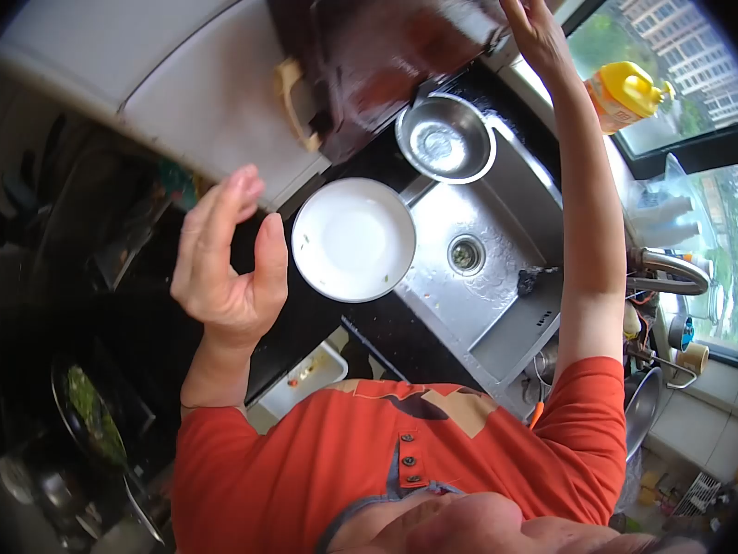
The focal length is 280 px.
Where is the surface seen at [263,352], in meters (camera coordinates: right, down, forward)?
(-0.202, 0.144, 0.503)

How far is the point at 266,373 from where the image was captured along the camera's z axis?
0.512m

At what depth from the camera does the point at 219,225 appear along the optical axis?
133 millimetres

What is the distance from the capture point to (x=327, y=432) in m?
0.263

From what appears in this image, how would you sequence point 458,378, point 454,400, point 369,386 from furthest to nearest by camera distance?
point 458,378 → point 369,386 → point 454,400

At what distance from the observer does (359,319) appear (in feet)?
1.633

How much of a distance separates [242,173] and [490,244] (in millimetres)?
701

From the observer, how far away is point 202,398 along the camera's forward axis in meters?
0.272

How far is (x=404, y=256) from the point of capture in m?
0.465

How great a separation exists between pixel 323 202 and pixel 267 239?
1.044 ft

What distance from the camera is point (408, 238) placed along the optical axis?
46.0cm

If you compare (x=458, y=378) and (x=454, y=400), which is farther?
(x=458, y=378)

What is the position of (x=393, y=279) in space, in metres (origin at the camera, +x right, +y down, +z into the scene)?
(0.041, 0.005, 0.470)

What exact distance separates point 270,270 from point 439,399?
257mm

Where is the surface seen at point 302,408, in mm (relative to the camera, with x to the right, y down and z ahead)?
(-80, 160, 315)

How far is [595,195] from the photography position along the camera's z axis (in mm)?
195

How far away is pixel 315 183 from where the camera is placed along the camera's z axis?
441 mm

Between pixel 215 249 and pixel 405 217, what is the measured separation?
362 millimetres

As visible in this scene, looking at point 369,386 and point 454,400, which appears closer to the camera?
point 454,400

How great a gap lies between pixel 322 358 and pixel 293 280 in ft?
0.882

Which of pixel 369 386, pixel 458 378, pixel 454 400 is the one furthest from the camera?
pixel 458 378

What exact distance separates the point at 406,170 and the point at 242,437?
50.2 cm
